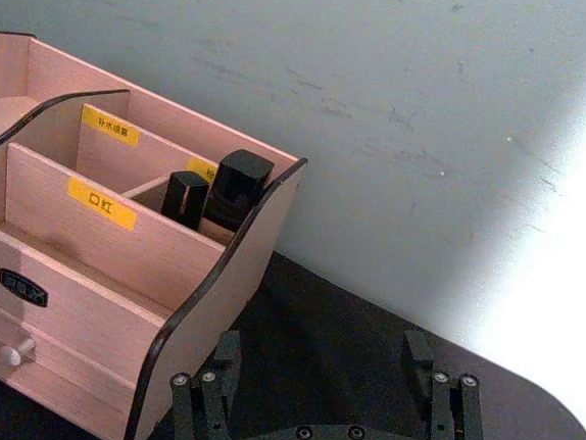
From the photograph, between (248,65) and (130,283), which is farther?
(248,65)

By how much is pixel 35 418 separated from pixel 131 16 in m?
0.372

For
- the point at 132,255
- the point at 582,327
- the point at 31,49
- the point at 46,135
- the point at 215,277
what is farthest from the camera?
the point at 582,327

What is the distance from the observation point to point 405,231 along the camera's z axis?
40.7 centimetres

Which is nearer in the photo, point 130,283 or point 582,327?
point 130,283

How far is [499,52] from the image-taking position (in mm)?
325

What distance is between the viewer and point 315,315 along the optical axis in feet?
1.226

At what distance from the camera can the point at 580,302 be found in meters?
0.380

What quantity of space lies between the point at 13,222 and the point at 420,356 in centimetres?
28.0

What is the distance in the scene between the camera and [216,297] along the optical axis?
240 millimetres

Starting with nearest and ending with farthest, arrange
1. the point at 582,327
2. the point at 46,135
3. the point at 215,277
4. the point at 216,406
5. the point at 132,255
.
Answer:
the point at 216,406 → the point at 215,277 → the point at 132,255 → the point at 46,135 → the point at 582,327

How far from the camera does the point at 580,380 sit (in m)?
0.410

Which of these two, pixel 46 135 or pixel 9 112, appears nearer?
pixel 46 135

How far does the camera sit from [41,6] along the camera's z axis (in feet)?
1.455

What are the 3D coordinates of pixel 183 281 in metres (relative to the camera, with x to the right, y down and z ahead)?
(-0.069, 0.038, 0.253)

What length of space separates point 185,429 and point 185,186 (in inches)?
6.32

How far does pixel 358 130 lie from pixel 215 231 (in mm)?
193

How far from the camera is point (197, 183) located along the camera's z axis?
0.261m

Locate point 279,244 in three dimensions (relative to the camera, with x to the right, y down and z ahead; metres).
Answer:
(-0.015, 0.028, 0.459)

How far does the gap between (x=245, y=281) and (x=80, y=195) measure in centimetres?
12.5

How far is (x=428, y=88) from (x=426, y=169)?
0.075 m

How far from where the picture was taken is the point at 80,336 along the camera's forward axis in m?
0.214

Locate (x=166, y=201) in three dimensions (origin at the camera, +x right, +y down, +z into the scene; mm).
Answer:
(-83, -12, 266)
